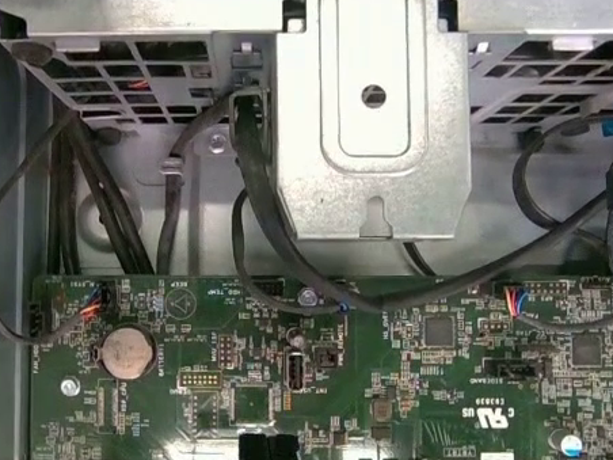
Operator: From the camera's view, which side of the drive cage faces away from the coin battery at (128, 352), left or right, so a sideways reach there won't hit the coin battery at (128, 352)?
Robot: right
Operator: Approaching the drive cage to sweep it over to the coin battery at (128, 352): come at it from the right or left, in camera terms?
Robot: right
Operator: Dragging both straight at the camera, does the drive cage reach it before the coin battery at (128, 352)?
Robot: yes
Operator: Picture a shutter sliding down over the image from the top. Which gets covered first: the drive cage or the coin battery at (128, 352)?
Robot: the drive cage
